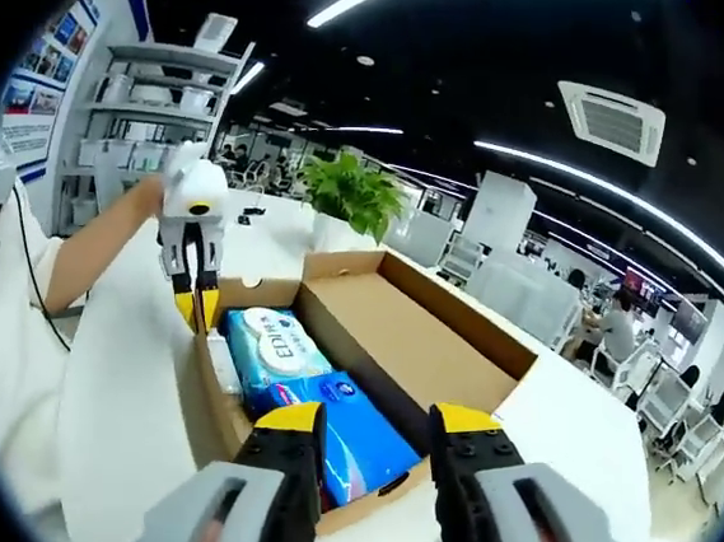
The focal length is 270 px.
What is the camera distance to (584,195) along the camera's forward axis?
3.581 metres

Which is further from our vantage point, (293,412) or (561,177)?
(561,177)

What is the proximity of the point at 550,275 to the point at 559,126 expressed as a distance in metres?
2.642

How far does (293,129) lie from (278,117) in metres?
0.419

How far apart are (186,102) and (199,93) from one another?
0.478 feet

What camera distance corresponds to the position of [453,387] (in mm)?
246

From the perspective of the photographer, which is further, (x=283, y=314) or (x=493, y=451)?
(x=283, y=314)

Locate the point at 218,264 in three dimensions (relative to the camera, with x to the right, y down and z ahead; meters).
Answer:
(-0.171, -0.010, 0.287)

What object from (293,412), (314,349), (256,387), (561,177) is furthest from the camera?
(561,177)

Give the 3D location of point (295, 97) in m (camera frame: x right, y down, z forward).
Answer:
(-1.287, -3.381, 4.290)

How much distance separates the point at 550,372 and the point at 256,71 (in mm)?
5173

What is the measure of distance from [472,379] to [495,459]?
230mm

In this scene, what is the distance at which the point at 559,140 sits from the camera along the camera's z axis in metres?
2.433

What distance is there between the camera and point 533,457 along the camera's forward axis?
0.272 m

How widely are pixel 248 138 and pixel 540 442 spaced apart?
5.920 metres

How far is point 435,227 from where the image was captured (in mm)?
1960

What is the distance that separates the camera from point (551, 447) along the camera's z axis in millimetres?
297

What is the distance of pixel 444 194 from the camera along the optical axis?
5036mm

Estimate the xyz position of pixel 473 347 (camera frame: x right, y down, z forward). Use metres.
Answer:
(0.150, 0.102, 0.327)

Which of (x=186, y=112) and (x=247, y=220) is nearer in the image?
(x=247, y=220)

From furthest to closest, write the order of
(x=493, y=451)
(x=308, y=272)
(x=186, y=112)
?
(x=186, y=112), (x=308, y=272), (x=493, y=451)

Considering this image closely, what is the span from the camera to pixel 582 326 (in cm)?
200.5

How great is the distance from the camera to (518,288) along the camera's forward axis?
99.2 cm
